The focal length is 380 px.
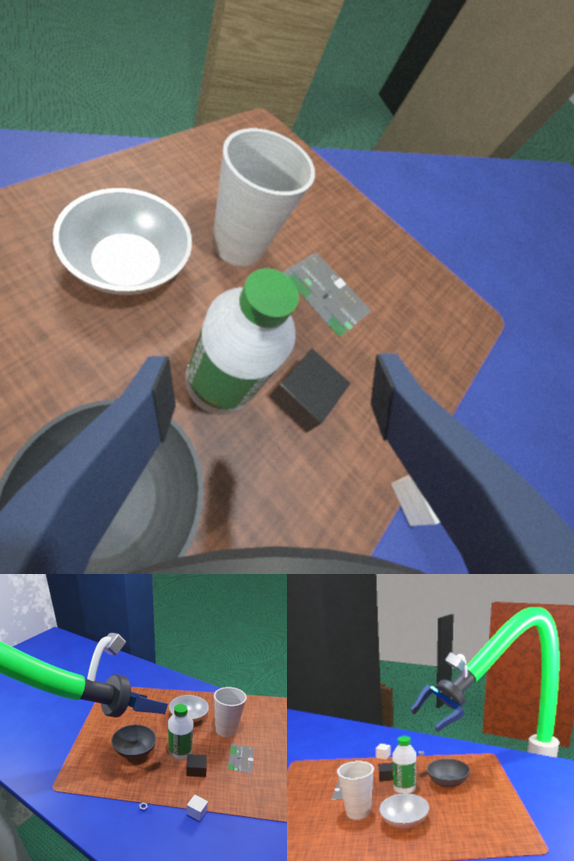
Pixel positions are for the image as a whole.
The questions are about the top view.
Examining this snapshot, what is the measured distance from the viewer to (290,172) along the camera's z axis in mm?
340

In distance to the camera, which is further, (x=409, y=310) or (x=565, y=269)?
(x=565, y=269)

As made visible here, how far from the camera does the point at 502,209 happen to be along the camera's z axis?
2.001 feet

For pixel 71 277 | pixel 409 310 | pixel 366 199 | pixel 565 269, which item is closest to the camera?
pixel 71 277

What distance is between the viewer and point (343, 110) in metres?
2.43

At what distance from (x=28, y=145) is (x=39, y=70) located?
1.82m

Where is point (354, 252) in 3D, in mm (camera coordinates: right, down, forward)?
(77, -40, 442)

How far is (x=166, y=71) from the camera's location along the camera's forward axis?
203.5 cm

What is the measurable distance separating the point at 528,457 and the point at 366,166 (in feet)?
1.29

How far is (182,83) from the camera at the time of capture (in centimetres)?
202.2

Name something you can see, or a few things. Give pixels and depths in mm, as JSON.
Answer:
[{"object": "cup", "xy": [250, 203], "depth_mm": 296}, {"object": "block", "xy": [310, 390], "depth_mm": 295}, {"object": "card", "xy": [327, 293], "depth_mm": 393}, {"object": "bowl", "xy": [122, 240], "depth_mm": 340}, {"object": "bottle", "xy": [243, 342], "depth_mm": 211}]

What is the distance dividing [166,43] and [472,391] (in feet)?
8.20

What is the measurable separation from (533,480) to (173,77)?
226.1cm

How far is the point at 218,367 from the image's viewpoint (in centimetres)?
22.8

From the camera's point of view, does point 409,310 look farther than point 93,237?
Yes

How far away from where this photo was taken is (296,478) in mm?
286

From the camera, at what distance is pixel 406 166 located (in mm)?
585

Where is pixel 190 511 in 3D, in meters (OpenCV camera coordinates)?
(-0.057, 0.134, 0.226)
